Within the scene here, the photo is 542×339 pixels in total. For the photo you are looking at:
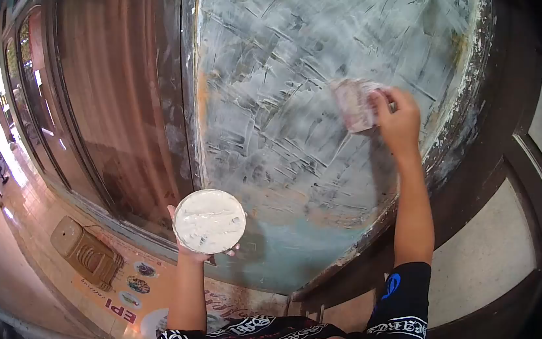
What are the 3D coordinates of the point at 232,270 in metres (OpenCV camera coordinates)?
(-0.228, 0.626, 1.111)

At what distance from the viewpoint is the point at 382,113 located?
298 millimetres

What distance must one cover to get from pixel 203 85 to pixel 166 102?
0.13 m

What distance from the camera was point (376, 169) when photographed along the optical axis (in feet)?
1.52

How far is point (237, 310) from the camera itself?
1.20 meters

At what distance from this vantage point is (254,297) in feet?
4.34

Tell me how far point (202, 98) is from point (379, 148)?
1.376ft

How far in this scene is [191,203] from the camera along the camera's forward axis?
0.42 metres

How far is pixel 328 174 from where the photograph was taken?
0.50 m

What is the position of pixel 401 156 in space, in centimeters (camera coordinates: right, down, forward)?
(21.7, -1.9, 28.1)

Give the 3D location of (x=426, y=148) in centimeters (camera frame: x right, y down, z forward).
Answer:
(39.0, -4.7, 38.7)

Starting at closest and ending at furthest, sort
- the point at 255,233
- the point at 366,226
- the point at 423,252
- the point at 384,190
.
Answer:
the point at 423,252, the point at 384,190, the point at 366,226, the point at 255,233

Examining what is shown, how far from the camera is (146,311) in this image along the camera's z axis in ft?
3.32

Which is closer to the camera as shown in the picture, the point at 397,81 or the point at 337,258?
the point at 397,81

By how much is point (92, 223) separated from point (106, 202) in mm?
1019

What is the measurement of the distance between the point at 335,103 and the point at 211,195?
326 millimetres

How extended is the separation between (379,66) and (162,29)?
18.15 inches

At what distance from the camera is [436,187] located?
391 millimetres

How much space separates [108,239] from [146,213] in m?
0.51

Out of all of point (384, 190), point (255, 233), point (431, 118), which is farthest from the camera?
point (255, 233)

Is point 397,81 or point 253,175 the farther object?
point 253,175

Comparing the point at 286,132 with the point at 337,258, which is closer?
the point at 286,132

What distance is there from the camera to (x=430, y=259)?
28.1cm
